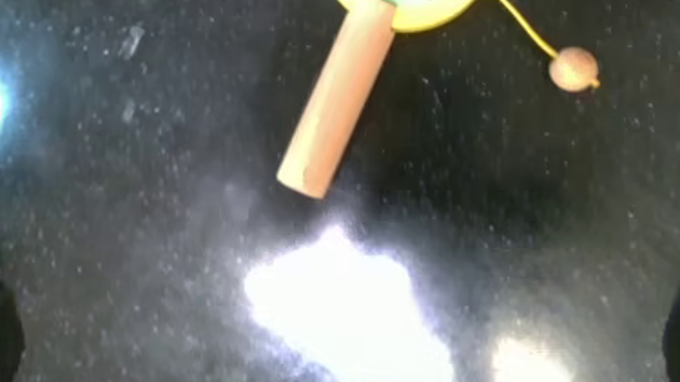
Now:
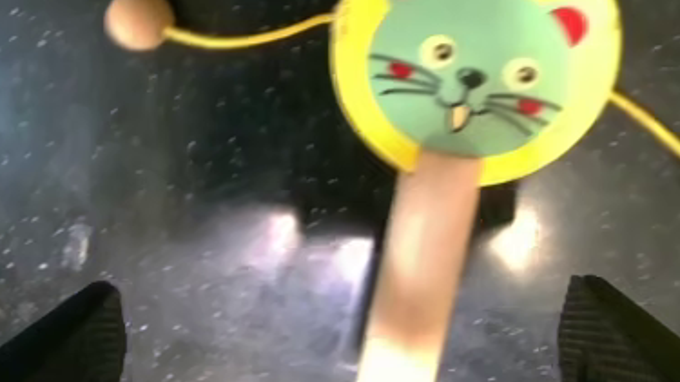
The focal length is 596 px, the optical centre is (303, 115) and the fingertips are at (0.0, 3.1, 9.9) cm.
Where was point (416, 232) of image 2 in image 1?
[346, 45]
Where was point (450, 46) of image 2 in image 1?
out of view
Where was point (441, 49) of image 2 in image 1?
out of view
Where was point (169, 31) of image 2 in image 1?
out of view
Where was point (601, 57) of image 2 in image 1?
out of view
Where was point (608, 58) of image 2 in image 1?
out of view
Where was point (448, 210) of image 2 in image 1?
[369, 34]
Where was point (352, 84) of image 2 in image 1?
out of view
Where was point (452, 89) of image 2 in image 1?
out of view
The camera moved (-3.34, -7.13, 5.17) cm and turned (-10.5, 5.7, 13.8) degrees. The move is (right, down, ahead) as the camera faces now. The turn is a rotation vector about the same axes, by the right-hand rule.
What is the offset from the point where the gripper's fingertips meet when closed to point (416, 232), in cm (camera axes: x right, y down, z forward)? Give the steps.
In image 1: (346, 45)
Lens distortion: small
Corrected for the turn = (346, 45) rotated by (10.5, -5.7, -13.8) degrees = (255, -70)
Parallax in y = -70 - 232 = -302 px
Pixels from centre = -70 - 115 = -185 px
Depth = (focal length · move down - pixels from centre · move ahead) / parallax = (596 · (-7.13) - (-185) · 5.17) / (-302) = (-4249.48 - (-956.45)) / (-302) = -3293.03 / (-302) = 10.9 cm
Right of the camera = (x - centre x) · depth / focal length = (416 - 303) · 10.9 / 596 = 2.1 cm
Down from the camera = (y - centre y) · depth / focal length = (232 - 115) · 10.9 / 596 = 2.1 cm
Offset = (right, down, depth) - fingertips = (2.1, 2.1, 10.9) - (0.0, 3.1, 9.9) = (2.1, -1.0, 1.0) cm
Is that point where the fingertips would close? maybe
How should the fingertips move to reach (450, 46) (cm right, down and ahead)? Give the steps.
In image 1: out of view, so can't triangulate
Estimated depth ≈ 10.1 cm
Right of the camera = (x - centre x) · depth / focal length = (450 - 303) · 10.1 / 596 = 2.5 cm
Down from the camera = (y - centre y) · depth / focal length = (46 - 115) · 10.1 / 596 = -1.2 cm
Offset = (right, down, depth) - fingertips = (2.5, -1.2, 10.1) - (0.0, 3.1, 9.9) = (2.5, -4.3, 0.2) cm
Is that point where the fingertips would close? no
